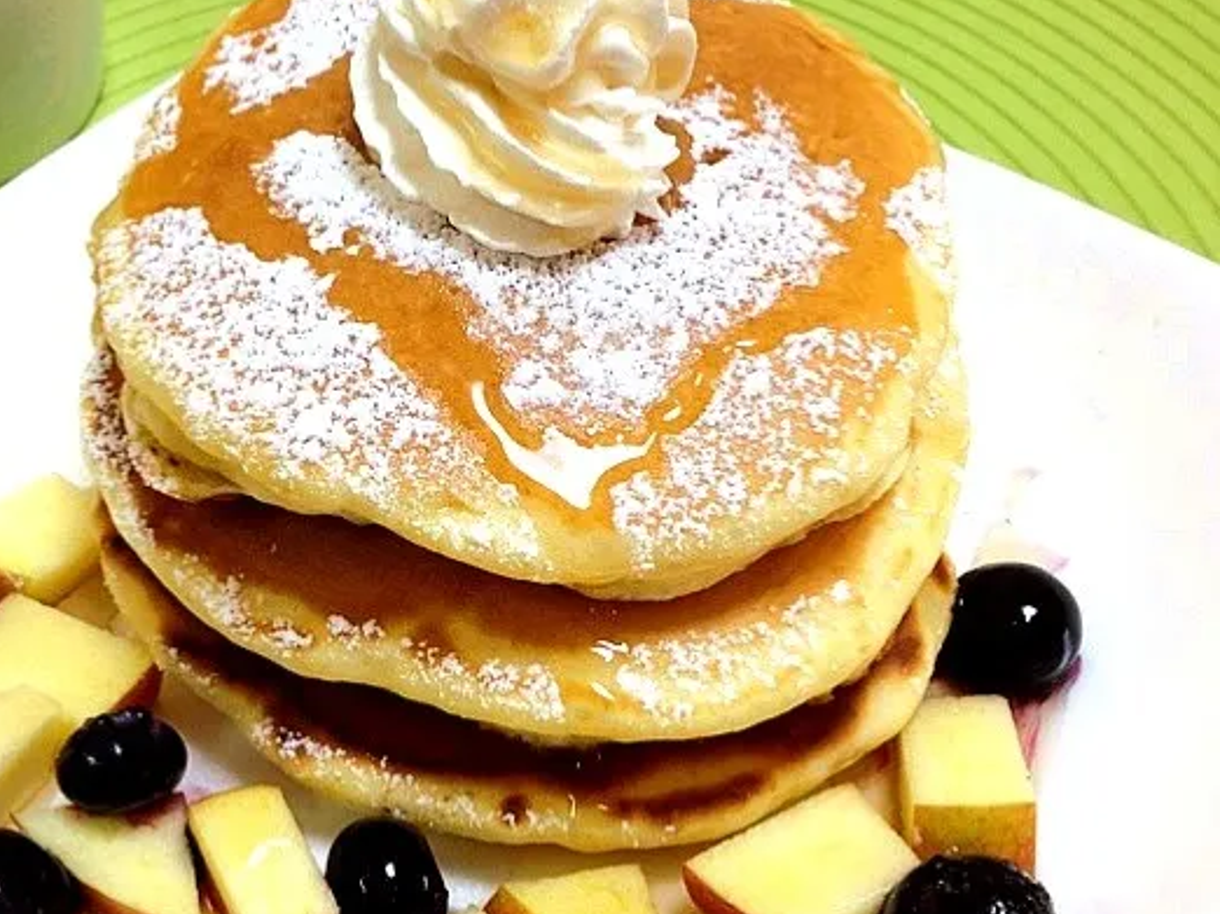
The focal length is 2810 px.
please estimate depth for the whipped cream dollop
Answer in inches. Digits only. 11.9
